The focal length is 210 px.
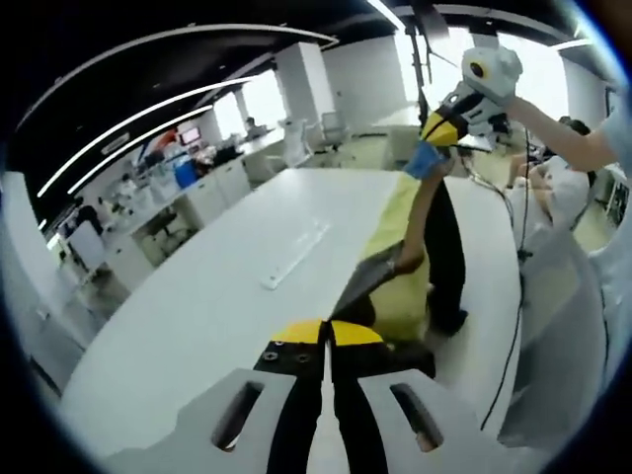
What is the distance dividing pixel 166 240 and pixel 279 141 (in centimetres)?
215.3

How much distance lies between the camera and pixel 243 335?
15.77 inches

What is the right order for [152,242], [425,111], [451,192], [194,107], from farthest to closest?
[194,107] > [152,242] > [425,111] > [451,192]

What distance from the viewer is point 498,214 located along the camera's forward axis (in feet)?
1.64

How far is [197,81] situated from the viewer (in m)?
3.17

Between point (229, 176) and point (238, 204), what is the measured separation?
1451 millimetres

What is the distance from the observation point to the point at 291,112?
4.01 m

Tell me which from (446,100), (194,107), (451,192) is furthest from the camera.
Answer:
(194,107)

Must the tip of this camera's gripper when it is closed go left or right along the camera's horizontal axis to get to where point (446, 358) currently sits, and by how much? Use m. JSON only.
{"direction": "right", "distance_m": 0.212}

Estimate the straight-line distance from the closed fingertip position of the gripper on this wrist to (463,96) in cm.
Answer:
31.7

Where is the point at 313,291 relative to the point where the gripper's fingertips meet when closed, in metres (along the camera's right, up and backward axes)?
(-0.022, -0.089, -0.344)

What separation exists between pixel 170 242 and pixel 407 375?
10.662 ft

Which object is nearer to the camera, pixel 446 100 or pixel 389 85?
pixel 446 100

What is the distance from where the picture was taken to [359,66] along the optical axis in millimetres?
3571

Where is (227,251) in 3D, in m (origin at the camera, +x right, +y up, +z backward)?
(-0.342, -0.071, -0.686)

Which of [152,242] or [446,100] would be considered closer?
[446,100]

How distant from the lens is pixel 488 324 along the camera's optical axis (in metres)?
0.28

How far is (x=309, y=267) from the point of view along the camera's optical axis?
537 mm

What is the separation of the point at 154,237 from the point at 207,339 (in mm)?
2781

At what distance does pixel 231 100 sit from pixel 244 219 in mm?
6656

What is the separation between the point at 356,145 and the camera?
4147 millimetres

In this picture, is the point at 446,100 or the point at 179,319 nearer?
the point at 446,100

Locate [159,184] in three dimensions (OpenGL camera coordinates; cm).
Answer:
(-172.5, 49.4, -165.2)

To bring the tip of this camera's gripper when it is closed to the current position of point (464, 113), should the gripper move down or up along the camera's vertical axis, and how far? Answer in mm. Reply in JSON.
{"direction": "up", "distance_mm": 206}

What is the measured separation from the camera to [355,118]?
4465 mm

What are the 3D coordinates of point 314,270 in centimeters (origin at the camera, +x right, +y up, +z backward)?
(-2.4, -9.8, -52.5)

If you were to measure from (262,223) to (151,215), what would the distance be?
1.70 metres
